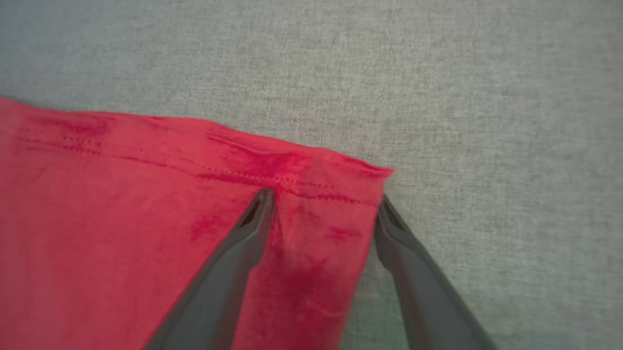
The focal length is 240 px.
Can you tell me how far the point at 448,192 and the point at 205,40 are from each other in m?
0.148

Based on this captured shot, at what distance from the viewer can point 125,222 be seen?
4.64 inches

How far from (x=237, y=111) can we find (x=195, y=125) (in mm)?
23

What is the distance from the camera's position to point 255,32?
0.128 meters

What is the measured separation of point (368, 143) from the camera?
11.2cm

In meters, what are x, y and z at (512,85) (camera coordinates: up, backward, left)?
(0.039, -0.102, -0.089)

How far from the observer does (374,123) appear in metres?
0.112

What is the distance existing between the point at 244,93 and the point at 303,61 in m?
0.035

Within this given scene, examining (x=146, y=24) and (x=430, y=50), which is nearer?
(x=430, y=50)

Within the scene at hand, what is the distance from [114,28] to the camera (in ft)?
0.464

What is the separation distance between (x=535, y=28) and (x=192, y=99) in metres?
0.172

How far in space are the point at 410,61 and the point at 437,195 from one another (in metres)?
0.064

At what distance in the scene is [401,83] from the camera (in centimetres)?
11.1

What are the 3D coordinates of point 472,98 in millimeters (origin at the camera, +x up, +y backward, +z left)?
(34, -105, -73)

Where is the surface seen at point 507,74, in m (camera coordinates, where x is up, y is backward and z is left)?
(0.045, -0.103, -0.088)

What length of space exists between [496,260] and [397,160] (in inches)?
2.23

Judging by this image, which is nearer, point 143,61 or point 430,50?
point 430,50

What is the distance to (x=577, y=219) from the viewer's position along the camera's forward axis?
9.2 centimetres

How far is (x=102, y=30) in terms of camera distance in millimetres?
141

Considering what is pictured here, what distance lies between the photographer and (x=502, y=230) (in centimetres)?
9.8
